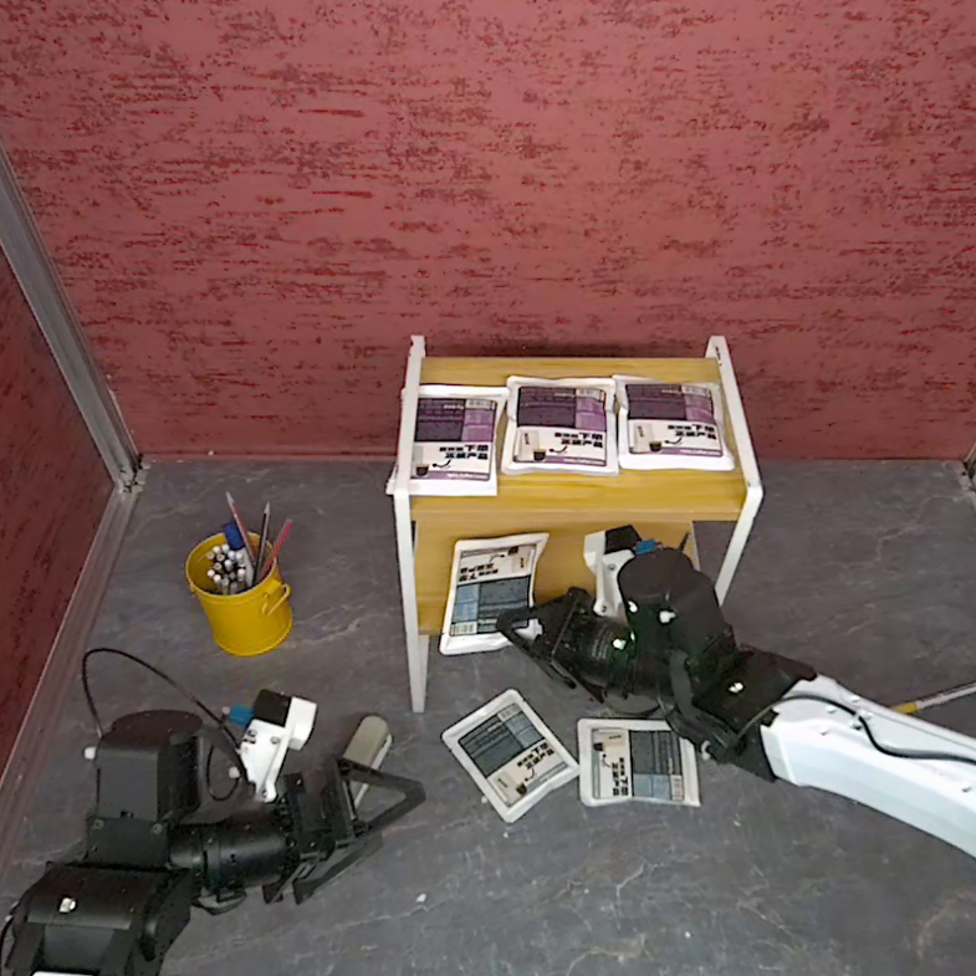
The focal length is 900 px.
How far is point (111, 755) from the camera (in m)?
0.560
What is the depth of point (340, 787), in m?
0.627
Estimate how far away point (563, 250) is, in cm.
101.4
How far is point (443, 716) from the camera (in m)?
0.984
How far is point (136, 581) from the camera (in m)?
1.121
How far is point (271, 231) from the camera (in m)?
0.999
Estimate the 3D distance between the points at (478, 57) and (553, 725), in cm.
67.4
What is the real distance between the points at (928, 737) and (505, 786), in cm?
48.4
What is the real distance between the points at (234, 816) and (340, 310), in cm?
65.6
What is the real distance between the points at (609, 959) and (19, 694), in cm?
71.8
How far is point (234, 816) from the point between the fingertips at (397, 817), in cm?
13.0
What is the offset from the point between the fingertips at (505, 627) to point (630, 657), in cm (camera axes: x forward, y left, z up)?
-10.8, -10.1, -1.4
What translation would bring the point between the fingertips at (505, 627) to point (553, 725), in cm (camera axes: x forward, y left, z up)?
15.3, -5.1, -12.0
